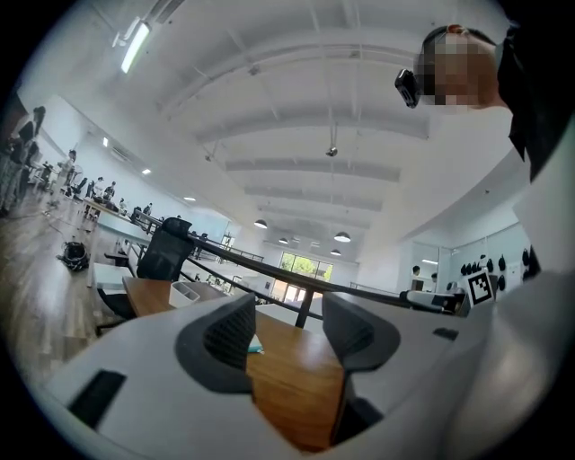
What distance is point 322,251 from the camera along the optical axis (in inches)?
240.19

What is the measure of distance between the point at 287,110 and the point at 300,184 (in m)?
2.513

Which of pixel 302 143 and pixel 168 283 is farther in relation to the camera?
pixel 302 143

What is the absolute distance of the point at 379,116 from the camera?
1.670 metres

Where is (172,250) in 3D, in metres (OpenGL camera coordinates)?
(-1.043, -0.212, -1.004)

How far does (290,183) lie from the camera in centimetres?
452.2

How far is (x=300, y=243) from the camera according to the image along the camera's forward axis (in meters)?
6.267

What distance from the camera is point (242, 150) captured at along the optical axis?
3.524 meters

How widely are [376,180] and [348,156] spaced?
1.062 metres

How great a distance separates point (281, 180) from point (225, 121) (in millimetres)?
2454

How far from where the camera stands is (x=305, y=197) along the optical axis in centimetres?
480.5

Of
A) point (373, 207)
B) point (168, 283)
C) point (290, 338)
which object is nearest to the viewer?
point (290, 338)

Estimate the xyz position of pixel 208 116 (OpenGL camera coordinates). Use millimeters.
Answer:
(-1839, 2586, -2356)

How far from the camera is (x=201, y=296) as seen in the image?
2.172 feet

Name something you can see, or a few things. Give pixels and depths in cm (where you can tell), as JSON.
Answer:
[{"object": "container", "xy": [184, 292]}, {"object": "pouch", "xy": [255, 343], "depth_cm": 38.3}]

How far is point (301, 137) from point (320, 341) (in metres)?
3.343

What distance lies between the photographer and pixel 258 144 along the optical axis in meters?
3.176

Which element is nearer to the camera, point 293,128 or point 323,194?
point 293,128
